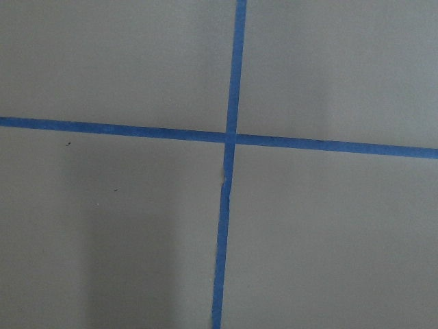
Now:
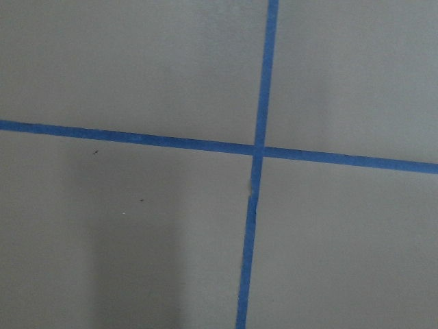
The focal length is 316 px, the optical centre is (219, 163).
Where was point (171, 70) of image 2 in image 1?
[142, 60]
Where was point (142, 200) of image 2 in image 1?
[116, 189]
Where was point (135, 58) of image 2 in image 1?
[106, 49]
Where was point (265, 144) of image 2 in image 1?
[237, 132]
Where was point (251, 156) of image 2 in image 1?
[223, 144]
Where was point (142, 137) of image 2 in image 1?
[115, 127]
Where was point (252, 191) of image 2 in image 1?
[226, 179]
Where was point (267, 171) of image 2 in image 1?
[239, 158]
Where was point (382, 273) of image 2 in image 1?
[357, 259]
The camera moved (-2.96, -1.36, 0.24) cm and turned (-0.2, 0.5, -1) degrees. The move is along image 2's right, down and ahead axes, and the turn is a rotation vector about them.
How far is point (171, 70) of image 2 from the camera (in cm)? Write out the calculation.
In image 1: (142, 60)
Lens distortion: small
Corrected for the turn = (142, 60) rotated by (0.2, -0.5, 1) degrees = (141, 57)
Shift in x = 141 - 171 = -30 px
Pixels from centre = 141 - 219 = -78 px
Depth = (focal length * move right - pixels from centre * move ahead) / shift = (316 * (-2.96) - (-78) * 0.24) / (-30) = (-935.36 - (-18.72)) / (-30) = -916.64 / (-30) = 30.6 cm
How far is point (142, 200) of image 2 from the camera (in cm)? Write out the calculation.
In image 1: (116, 189)
Lens distortion: small
Corrected for the turn = (116, 189) rotated by (0.2, -0.5, 1) degrees = (113, 186)
Shift in x = 113 - 142 = -29 px
Pixels from centre = 113 - 219 = -106 px
Depth = (focal length * move right - pixels from centre * move ahead) / shift = (316 * (-2.96) - (-106) * 0.24) / (-29) = (-935.36 - (-25.44)) / (-29) = -909.92 / (-29) = 31.4 cm
